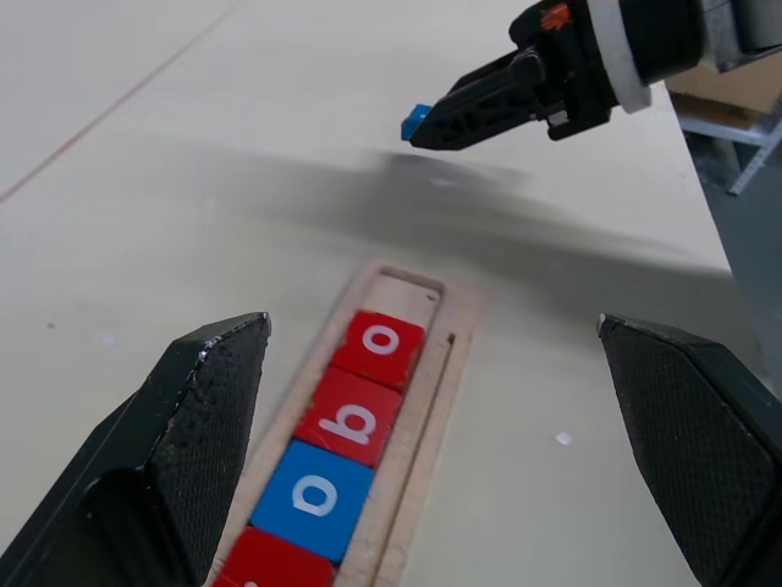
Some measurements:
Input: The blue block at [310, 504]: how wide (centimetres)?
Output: ~2.9 cm.
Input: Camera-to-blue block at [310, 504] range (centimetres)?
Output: ~14.7 cm.
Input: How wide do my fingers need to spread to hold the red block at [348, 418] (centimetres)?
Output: ~3.0 cm.
